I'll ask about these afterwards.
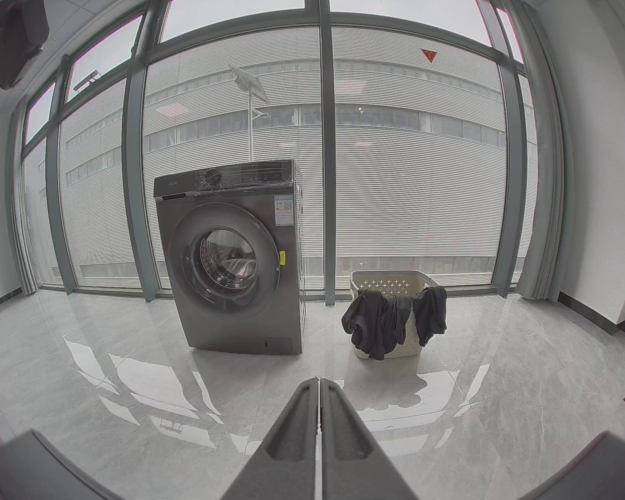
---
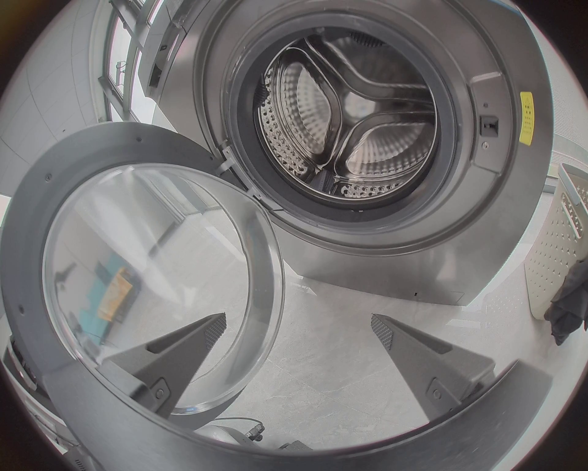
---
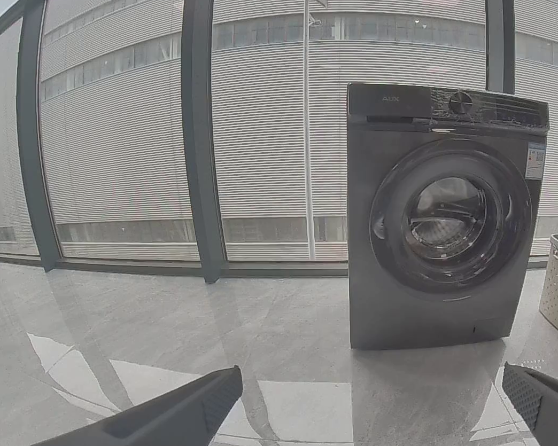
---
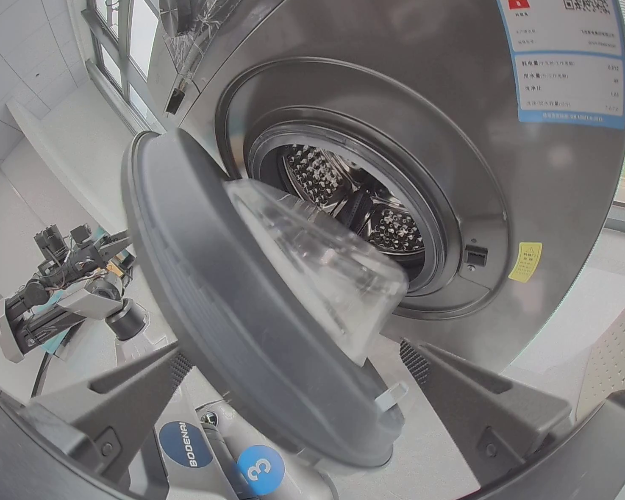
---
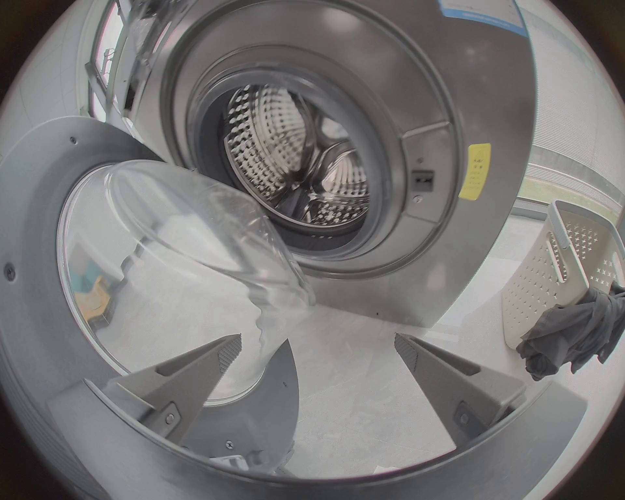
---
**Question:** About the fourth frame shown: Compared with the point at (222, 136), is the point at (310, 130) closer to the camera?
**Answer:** Yep.

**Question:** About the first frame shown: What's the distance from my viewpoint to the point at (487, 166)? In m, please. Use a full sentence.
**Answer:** The distance between the lens and the point at (487, 166) is 1.250 m.

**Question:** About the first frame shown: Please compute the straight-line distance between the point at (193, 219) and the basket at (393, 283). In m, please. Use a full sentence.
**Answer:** The point at (193, 219) and the basket at (393, 283) sit about 0.955 m from each other.

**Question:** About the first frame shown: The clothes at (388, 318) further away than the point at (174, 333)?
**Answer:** Nope.

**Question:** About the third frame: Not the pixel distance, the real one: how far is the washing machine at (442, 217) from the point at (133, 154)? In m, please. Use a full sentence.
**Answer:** The direct distance between the washing machine at (442, 217) and the point at (133, 154) works out to 1.649 m.

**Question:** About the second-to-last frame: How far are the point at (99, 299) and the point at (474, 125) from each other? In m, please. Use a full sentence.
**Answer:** The Euclidean distance from the point at (99, 299) to the point at (474, 125) measures 0.578 m.

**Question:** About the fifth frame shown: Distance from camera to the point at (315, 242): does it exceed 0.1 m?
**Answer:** Yep.

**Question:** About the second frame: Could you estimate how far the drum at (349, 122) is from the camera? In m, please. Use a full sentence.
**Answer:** Judging by eye, the drum at (349, 122) is 0.360 m from the camera.

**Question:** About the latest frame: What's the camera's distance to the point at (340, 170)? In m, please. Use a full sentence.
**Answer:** The range from the camera to the point at (340, 170) is 0.457 m.

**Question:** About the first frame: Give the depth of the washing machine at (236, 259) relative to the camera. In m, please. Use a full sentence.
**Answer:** The camera is separated from the washing machine at (236, 259) by 0.861 m.

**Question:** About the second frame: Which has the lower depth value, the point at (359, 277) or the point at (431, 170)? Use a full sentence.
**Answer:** The point at (359, 277) and the point at (431, 170) differ in depth, and the closer of them is the point at (431, 170).

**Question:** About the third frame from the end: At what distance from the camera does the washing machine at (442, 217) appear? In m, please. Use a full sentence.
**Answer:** The camera is separated from the washing machine at (442, 217) by 0.734 m.

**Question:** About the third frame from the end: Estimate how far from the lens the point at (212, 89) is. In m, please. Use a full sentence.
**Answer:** The photo places the point at (212, 89) at a depth of 1.386 m.

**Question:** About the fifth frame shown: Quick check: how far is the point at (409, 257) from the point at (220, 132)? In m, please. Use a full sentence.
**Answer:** The straight-line distance between the point at (409, 257) and the point at (220, 132) is 0.353 m.

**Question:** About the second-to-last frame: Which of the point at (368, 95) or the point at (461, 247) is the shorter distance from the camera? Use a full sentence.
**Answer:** For the point at (368, 95) versus the point at (461, 247), closer to the camera is the point at (368, 95).

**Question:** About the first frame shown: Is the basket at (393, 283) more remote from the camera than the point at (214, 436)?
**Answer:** Yep.

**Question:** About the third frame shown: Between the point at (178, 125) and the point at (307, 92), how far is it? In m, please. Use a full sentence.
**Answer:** Measured point to point, the point at (307, 92) and the point at (178, 125) are 0.707 m apart.

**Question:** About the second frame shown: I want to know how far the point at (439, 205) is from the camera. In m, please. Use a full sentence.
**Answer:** The distance between the lens and the point at (439, 205) is 0.159 m.

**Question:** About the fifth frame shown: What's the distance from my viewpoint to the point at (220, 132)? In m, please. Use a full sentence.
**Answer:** The depth of the point at (220, 132) is 0.218 m.

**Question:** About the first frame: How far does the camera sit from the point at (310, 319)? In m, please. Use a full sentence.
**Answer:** Along the camera's viewing axis, the point at (310, 319) is 1.204 m out.

